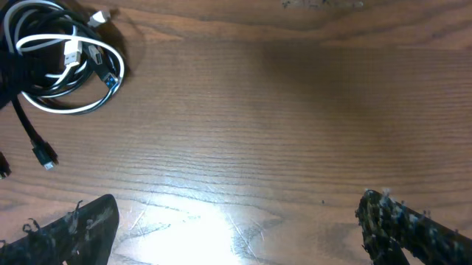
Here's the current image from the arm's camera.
left or right the small white plug @ (72, 47)	Left
TCP vertical move in camera frame for the small white plug @ (72, 47)	Up
